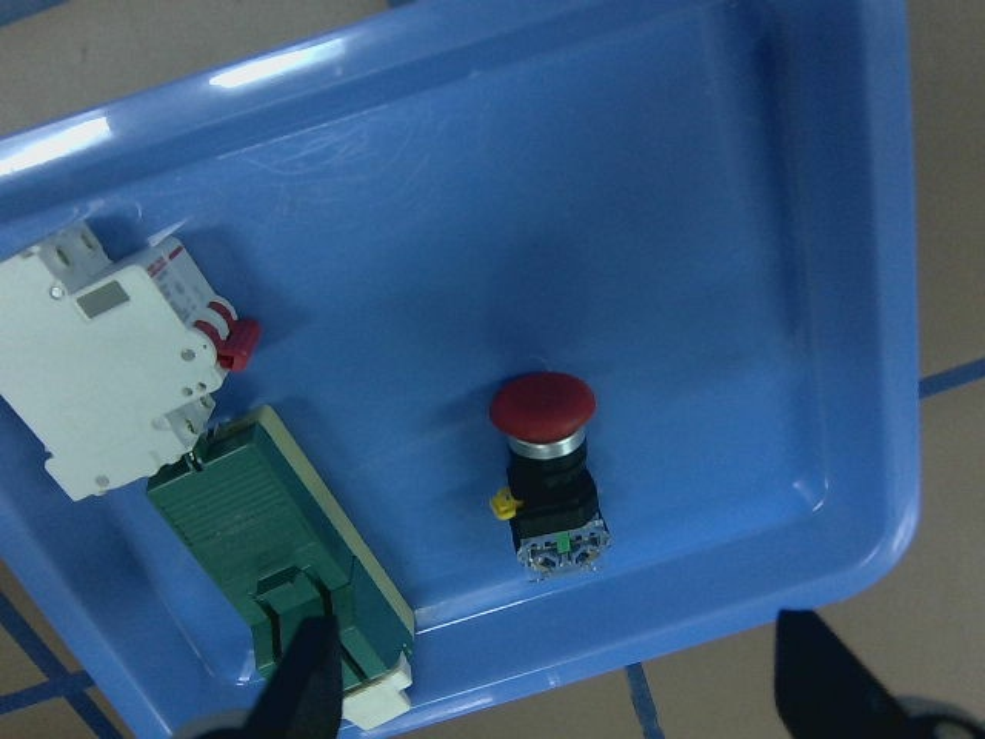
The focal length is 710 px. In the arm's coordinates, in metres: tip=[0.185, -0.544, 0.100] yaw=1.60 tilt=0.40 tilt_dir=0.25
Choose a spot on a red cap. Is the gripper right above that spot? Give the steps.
Red cap: at (542, 407)
Going straight down, the gripper lands at: (509, 428)
Gap right in the picture ~ 0.012 m
Gap up in the picture ~ 0.005 m
Picture right, in the arm's axes = (cos(yaw), sin(yaw)) = (cos(1.60), sin(1.60)) = (-0.029, 1.000)
Picture up, in the arm's axes = (-sin(yaw), cos(yaw)) = (-1.000, -0.029)
Move = gap right * picture right + gap up * picture up = 0.012 * (-0.029, 1.000) + 0.005 * (-1.000, -0.029) = (-0.005, 0.012) m
Target = tip + move = (0.185, -0.544) + (-0.005, 0.012) = (0.180, -0.532) m
Length of the move = sqrt((-0.005)**2 + 0.012**2) = 0.013 m
Lined up (within 0.02 m)? 0.013 < 0.02, so yes
